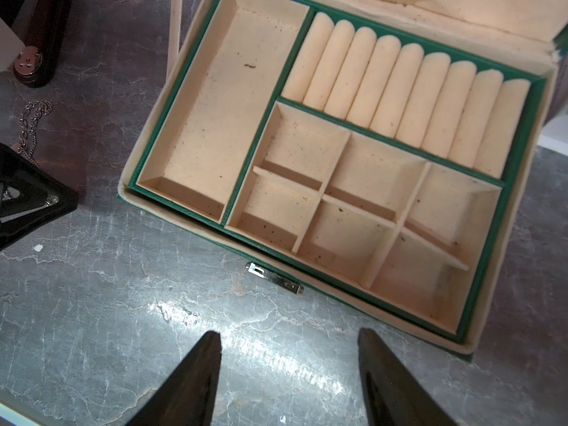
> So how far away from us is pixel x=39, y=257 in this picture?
It's 8.6 inches away.
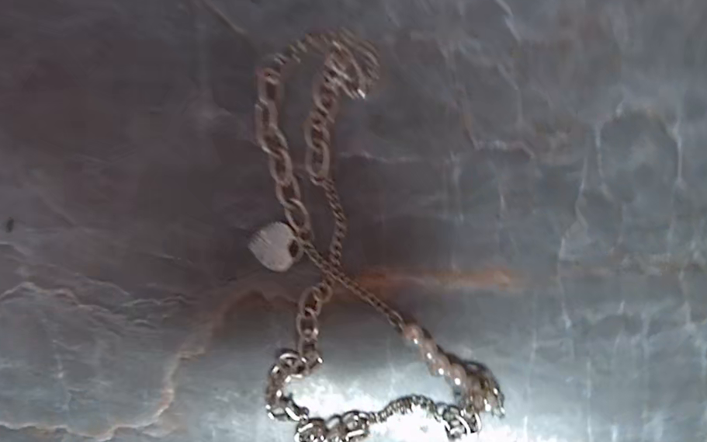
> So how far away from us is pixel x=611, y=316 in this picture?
It's 5.5 inches away.
